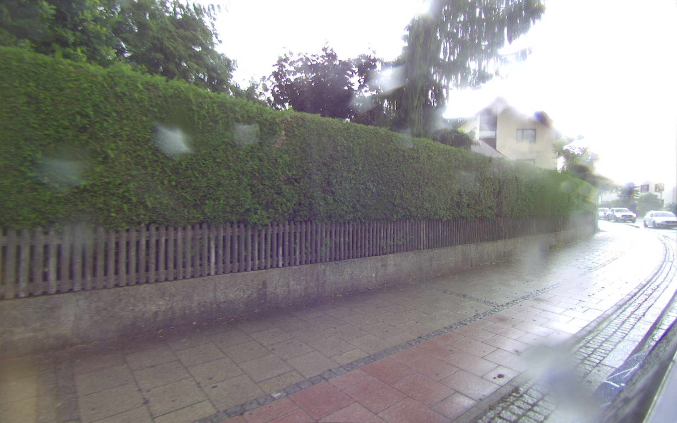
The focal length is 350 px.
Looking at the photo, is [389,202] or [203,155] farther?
[389,202]

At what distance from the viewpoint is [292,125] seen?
4671 millimetres

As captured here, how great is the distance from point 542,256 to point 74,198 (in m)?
10.5

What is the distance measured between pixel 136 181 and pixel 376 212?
3.47 metres

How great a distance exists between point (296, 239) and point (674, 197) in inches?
2963

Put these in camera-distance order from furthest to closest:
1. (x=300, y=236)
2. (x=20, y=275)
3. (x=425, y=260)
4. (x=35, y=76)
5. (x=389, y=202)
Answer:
(x=425, y=260) → (x=389, y=202) → (x=300, y=236) → (x=20, y=275) → (x=35, y=76)

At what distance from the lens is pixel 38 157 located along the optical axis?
2.98 metres

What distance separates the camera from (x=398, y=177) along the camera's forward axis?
594 centimetres

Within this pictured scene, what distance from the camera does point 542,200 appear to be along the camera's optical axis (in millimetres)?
10752

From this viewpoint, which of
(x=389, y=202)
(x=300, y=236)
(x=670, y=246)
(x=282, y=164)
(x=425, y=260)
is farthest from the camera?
(x=670, y=246)

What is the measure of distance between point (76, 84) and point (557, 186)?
13.2m

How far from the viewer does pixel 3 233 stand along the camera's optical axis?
295cm

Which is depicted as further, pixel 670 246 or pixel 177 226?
pixel 670 246

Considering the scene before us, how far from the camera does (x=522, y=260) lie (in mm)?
8700

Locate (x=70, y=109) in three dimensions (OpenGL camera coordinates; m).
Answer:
(-2.34, 0.84, -3.10)

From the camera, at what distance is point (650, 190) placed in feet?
203

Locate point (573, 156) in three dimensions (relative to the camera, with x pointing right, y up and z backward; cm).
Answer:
(1528, 313, -2230)

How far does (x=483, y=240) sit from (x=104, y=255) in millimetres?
7493

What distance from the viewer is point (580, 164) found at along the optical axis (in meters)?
20.4

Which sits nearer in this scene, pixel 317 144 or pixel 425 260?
pixel 317 144

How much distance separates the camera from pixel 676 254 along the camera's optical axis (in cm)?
1083

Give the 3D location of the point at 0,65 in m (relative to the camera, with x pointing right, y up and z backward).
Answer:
(-2.70, 1.10, -2.83)

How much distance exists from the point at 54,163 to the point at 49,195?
0.88 feet
